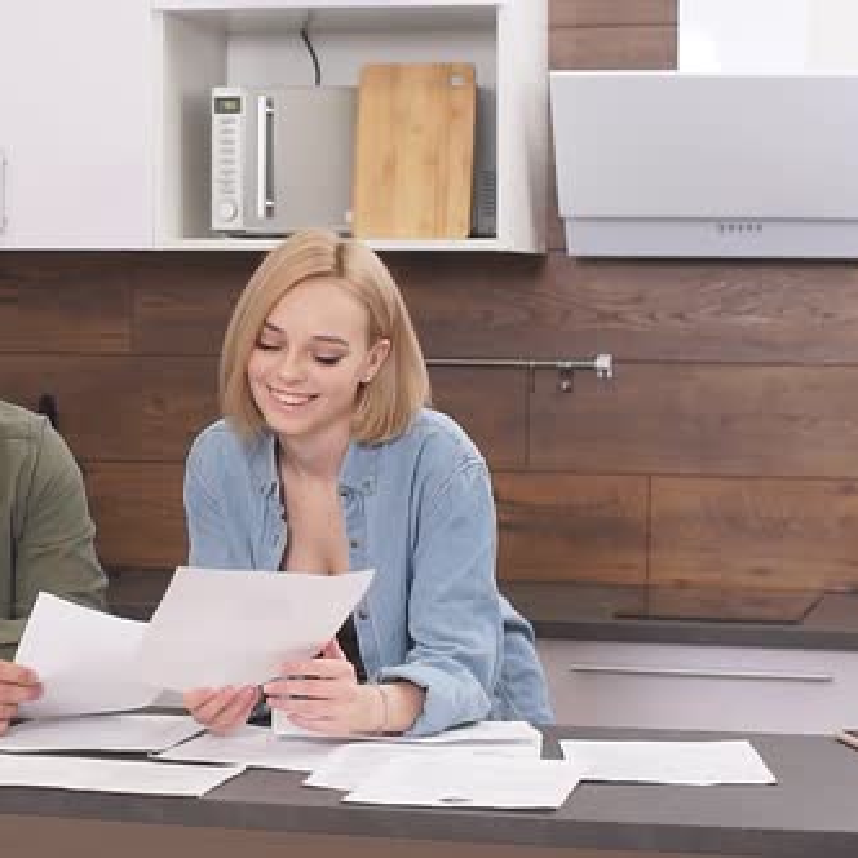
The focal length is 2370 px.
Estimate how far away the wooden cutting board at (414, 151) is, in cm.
417.6
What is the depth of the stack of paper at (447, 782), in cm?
233.2
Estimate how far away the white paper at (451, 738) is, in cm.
261.7
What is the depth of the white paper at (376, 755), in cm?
251.0
